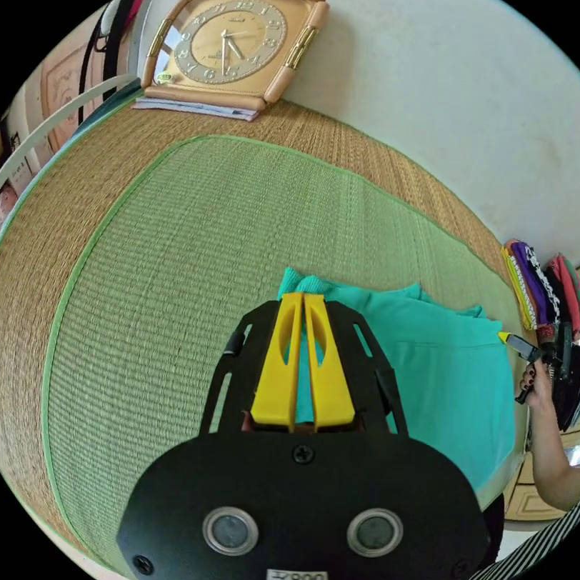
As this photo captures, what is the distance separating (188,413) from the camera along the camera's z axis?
156 mm

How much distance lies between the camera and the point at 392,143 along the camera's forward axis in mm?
508

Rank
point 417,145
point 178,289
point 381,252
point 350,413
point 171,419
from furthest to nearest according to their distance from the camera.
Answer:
point 417,145, point 381,252, point 178,289, point 171,419, point 350,413

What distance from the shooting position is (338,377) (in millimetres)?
71

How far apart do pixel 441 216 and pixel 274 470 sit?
658 mm

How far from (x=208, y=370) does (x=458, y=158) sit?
90.6 cm

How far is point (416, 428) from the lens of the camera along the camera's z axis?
7.78 inches

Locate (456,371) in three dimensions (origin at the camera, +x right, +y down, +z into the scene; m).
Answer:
(0.281, 0.135, 0.246)

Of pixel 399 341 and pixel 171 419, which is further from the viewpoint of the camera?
pixel 399 341

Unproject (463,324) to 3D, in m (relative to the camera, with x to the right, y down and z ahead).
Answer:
(0.336, 0.062, 0.292)

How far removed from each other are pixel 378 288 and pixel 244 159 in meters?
0.302

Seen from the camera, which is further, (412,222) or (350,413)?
(412,222)

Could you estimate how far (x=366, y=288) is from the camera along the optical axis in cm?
26.3

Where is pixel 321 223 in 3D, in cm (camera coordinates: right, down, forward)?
(4.5, -9.9, 28.8)

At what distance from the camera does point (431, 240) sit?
1.233ft

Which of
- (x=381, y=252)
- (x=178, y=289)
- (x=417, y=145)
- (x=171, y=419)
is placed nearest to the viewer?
(x=171, y=419)

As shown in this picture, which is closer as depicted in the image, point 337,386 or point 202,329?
point 337,386

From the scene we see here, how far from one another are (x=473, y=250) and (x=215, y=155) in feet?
2.413

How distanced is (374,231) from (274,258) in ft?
0.630

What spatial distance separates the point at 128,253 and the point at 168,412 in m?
0.182

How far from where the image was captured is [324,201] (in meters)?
0.309

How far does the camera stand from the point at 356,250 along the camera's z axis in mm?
289

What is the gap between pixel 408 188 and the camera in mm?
432
